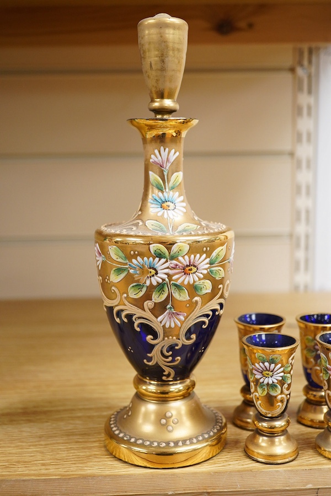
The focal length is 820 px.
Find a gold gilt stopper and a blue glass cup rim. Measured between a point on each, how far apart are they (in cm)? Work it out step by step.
Gold gilt stopper: at (163, 60), depth ≈ 62.7 cm
Blue glass cup rim: at (270, 341), depth ≈ 66.0 cm
Offset across the image ≈ 23.4 cm
Depth offset = 66.0 - 62.7 = 3.3 cm
Total distance = √(offset across the image² + depth offset²) = √(23.4² + 3.3²) = 23.6 cm
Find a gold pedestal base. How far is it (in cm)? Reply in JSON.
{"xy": [165, 428], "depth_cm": 64.7}
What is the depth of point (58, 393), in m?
0.772
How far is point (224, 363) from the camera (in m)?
0.844
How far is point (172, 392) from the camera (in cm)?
65.7
